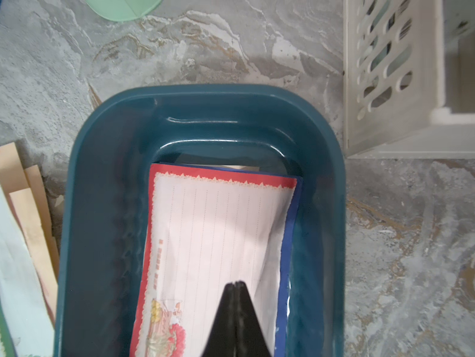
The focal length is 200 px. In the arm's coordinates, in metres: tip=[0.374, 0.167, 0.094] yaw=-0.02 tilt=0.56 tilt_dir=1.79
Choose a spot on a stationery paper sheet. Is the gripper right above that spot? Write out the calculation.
Stationery paper sheet: pixel (219, 212)
Spot straight below the gripper: (249, 256)
Gap right in the image ≈ -0.024 m
Gap up in the image ≈ 0.032 m
Image right, in the arm's axes = (cos(yaw), sin(yaw)) = (cos(-0.02), sin(-0.02)) = (1.000, -0.020)
Image up, in the arm's axes = (-sin(yaw), cos(yaw)) = (0.020, 1.000)
Move = gap right * image right + gap up * image up = -0.024 * (1.000, -0.020) + 0.032 * (0.020, 1.000) = (-0.023, 0.032) m
Goal = tip + move = (0.374, 0.167) + (-0.023, 0.032) = (0.351, 0.199) m
Length of the move = sqrt((-0.023)^2 + 0.032^2) = 0.039 m
Lined up (within 0.02 m)? 0.039 >= 0.02, so no
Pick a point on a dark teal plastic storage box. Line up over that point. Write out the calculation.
Dark teal plastic storage box: pixel (201, 124)
Spot straight below the gripper: (249, 256)
Gap right in the image ≈ -0.040 m
Gap up in the image ≈ 0.097 m
Image right, in the arm's axes = (cos(yaw), sin(yaw)) = (cos(-0.02), sin(-0.02)) = (1.000, -0.020)
Image up, in the arm's axes = (-sin(yaw), cos(yaw)) = (0.020, 1.000)
Move = gap right * image right + gap up * image up = -0.040 * (1.000, -0.020) + 0.097 * (0.020, 1.000) = (-0.038, 0.098) m
Goal = tip + move = (0.374, 0.167) + (-0.038, 0.098) = (0.336, 0.265) m
Length of the move = sqrt((-0.038)^2 + 0.098^2) = 0.105 m
Lined up already (within 0.02 m)? 0.105 >= 0.02, so no
